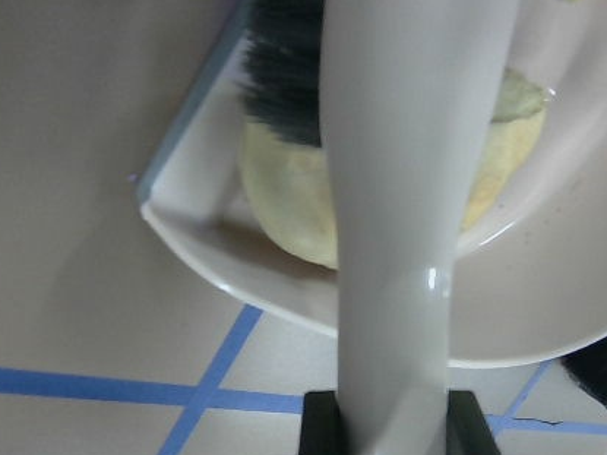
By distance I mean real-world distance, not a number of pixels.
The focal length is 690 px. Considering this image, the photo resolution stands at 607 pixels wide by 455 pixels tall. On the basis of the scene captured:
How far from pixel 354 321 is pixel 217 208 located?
0.341 ft

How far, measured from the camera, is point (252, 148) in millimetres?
205

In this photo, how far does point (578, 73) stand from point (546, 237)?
0.067m

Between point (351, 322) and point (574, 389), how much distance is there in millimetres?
361

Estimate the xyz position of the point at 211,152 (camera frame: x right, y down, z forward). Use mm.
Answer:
(-29, -23, 218)

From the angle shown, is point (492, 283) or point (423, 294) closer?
point (423, 294)

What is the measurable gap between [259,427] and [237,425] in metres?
0.013

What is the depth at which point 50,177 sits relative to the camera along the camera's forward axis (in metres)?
0.196

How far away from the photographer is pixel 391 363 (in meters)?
0.133

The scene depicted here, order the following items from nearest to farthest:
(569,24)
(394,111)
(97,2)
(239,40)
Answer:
(394,111) → (97,2) → (239,40) → (569,24)

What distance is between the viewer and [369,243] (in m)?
0.132

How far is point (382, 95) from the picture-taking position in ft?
0.408

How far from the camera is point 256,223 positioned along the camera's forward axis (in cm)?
23.8

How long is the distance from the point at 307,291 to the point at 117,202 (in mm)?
69

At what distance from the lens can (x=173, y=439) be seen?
10.98 inches

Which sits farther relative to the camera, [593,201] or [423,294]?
[593,201]

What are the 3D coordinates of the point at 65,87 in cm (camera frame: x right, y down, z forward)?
(-6.3, -3.7, 18.6)

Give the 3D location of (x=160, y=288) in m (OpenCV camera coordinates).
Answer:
(-0.049, 0.021, 0.235)

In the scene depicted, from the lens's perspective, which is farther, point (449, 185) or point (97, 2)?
point (97, 2)

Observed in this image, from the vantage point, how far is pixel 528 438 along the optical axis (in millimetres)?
448

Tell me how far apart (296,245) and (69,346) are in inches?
3.31

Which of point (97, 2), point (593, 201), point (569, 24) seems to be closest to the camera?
point (97, 2)

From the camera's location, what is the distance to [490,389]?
38.8cm
